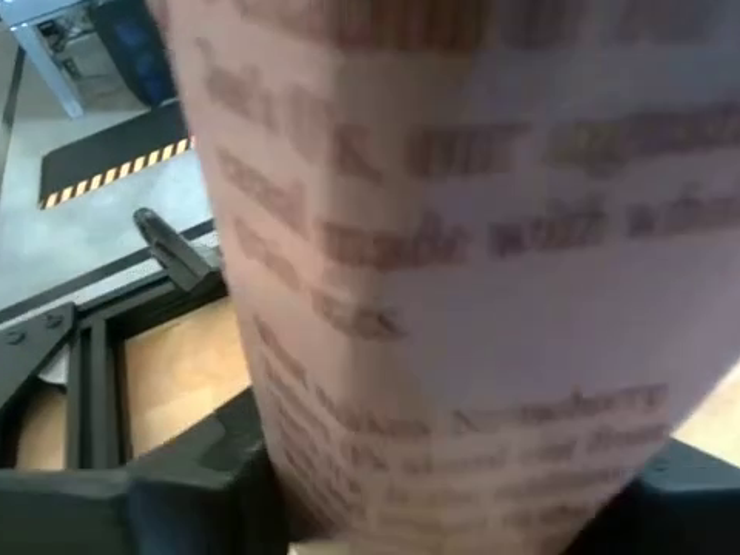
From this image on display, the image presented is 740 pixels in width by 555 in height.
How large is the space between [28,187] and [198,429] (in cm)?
271.6

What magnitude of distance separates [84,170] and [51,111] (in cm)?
86.5

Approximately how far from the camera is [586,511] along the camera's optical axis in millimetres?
63

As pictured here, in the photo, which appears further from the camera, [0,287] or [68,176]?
[68,176]

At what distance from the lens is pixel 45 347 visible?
0.245 m

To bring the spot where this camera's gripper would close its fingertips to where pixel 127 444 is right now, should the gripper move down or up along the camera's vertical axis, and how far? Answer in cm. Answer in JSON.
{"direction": "down", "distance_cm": 5.6}

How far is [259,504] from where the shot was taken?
6.5 centimetres

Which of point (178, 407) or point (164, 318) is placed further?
point (164, 318)

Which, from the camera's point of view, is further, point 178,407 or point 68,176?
point 68,176

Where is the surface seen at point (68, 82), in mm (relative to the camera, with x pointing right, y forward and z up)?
(-1642, 2651, 1062)

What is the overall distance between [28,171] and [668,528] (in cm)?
290.6

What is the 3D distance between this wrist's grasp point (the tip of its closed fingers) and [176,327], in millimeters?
192

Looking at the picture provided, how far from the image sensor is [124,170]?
2159mm

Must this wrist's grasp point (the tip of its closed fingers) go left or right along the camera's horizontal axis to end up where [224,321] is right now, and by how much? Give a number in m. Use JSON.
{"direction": "left", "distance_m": 0.084}

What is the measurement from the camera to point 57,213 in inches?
80.20

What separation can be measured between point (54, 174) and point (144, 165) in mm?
498

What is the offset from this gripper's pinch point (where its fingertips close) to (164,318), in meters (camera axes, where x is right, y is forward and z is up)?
(-0.119, 0.158, -0.002)

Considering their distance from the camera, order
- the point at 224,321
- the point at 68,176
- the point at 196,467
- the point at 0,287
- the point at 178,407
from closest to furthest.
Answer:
the point at 196,467 → the point at 178,407 → the point at 224,321 → the point at 0,287 → the point at 68,176

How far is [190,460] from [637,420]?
0.169 feet

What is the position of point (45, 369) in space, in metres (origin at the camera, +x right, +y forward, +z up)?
(-0.161, 0.240, -0.045)

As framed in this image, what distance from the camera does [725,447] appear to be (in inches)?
7.11

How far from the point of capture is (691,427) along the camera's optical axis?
188 millimetres

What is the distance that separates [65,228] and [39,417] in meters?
2.039

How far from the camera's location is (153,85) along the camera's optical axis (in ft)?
8.003

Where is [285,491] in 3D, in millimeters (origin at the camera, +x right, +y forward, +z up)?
(-12, 73, -32)

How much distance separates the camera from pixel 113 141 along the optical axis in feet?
7.806

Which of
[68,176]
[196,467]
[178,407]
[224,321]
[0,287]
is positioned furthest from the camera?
[68,176]
